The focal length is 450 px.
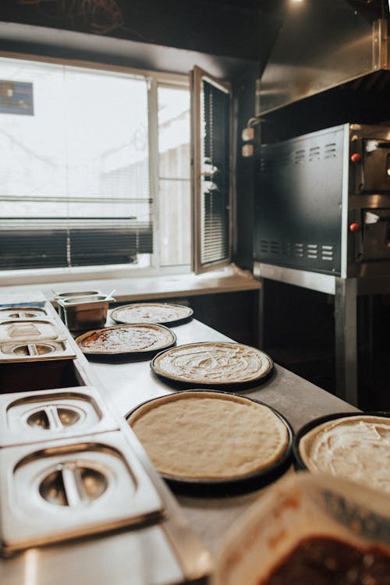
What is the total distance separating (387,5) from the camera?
2.45m

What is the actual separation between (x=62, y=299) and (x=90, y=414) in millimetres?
1203

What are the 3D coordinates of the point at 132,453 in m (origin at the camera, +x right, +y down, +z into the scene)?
(-0.12, 0.31, 0.87)

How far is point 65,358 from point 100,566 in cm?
94

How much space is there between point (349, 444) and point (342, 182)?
1871mm

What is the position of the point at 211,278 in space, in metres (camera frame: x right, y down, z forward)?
(0.14, -0.12, 3.84)

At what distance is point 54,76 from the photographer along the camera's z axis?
341 centimetres

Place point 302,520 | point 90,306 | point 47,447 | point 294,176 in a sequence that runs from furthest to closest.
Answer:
point 294,176, point 90,306, point 47,447, point 302,520

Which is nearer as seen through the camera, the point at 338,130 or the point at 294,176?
the point at 338,130

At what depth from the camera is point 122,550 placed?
62 centimetres

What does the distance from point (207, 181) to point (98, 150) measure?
34.7 inches

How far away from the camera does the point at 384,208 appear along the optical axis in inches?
103

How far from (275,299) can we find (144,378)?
2.38 m

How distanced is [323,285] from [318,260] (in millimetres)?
158

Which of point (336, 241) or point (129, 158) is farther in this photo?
point (129, 158)

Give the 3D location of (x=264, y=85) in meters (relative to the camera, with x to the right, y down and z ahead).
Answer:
(0.55, -1.64, 3.59)

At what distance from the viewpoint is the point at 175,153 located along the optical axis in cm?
414

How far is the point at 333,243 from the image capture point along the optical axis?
8.82 feet

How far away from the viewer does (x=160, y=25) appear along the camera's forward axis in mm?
3309

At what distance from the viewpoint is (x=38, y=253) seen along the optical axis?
3480 mm

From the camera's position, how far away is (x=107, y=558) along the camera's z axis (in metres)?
0.61

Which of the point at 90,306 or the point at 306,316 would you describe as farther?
the point at 306,316

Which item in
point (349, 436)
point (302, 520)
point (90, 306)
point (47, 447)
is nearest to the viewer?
point (302, 520)
